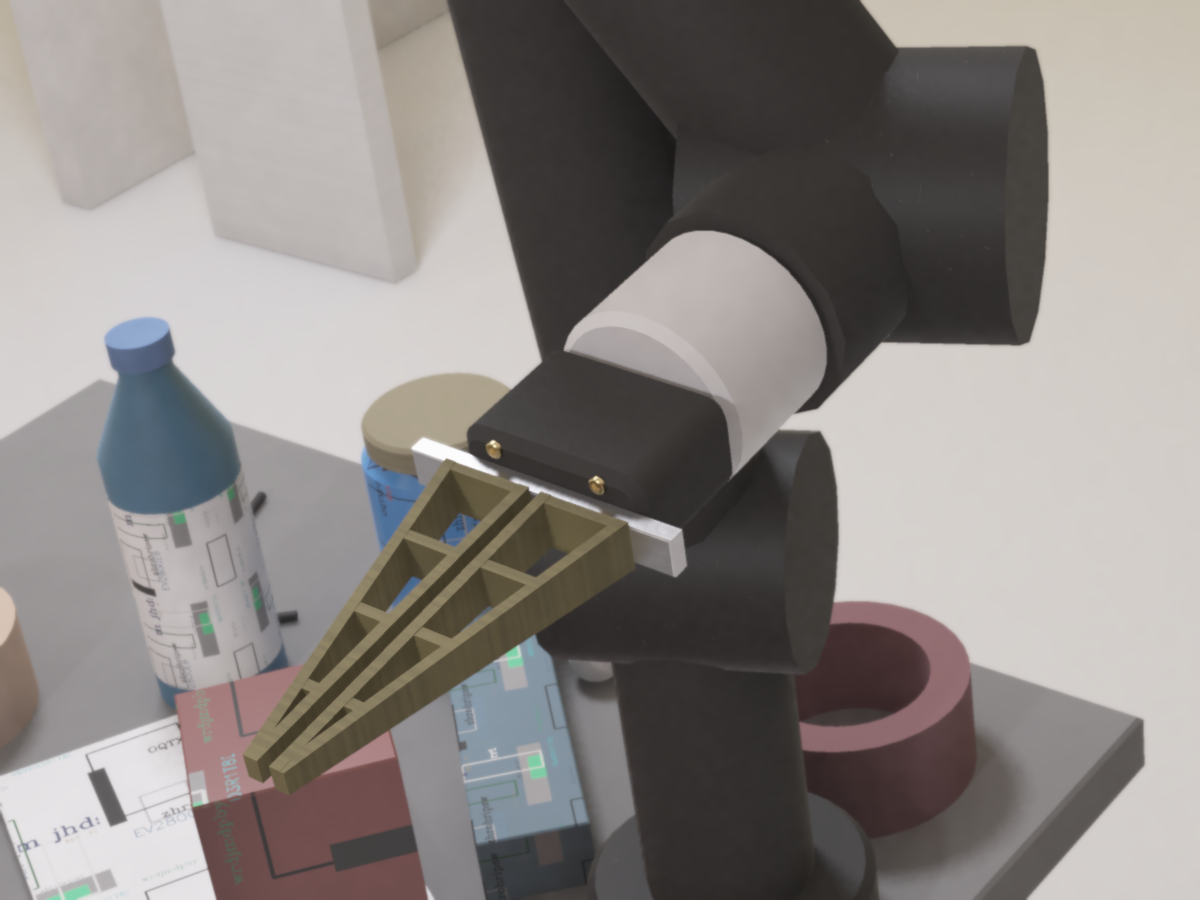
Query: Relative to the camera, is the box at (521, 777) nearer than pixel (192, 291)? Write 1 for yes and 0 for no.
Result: 1
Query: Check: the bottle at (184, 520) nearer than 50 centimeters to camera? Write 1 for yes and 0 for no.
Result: 0
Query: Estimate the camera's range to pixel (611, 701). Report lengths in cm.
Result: 120.4
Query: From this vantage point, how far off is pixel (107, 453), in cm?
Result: 117.9
